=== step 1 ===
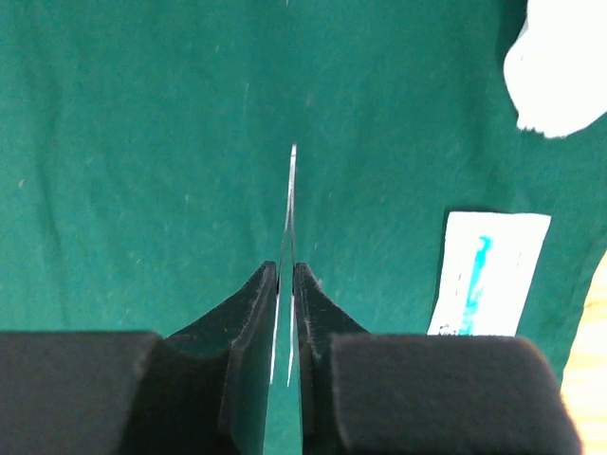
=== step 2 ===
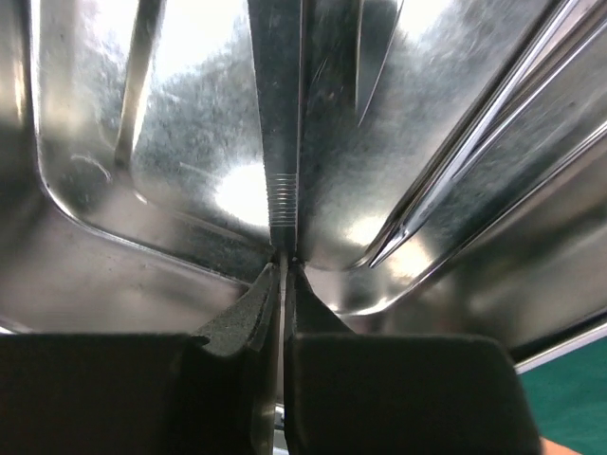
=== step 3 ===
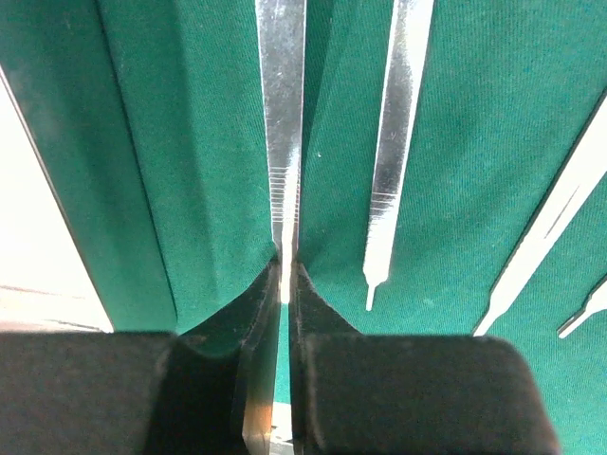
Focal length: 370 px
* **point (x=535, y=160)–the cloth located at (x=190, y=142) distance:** 0.105 m
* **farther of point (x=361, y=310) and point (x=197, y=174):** Point (x=361, y=310)
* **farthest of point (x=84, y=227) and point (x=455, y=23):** Point (x=84, y=227)
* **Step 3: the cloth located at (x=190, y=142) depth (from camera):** 0.120 m
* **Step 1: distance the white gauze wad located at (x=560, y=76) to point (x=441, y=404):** 0.168 m
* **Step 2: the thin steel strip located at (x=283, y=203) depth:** 0.119 m
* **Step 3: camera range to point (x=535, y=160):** 0.106 m
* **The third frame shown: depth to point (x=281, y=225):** 0.134 m
